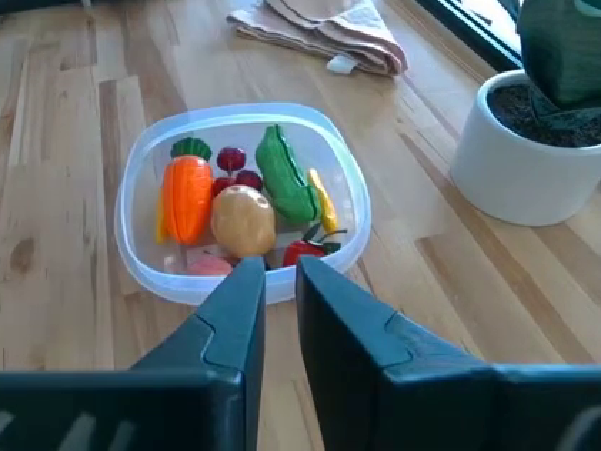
> Relative to the green pod, is the orange carrot on the left or the right in the image?
left
> In this gripper camera view, is the orange carrot narrow enough to fit between fingers that open to 1 in?
no
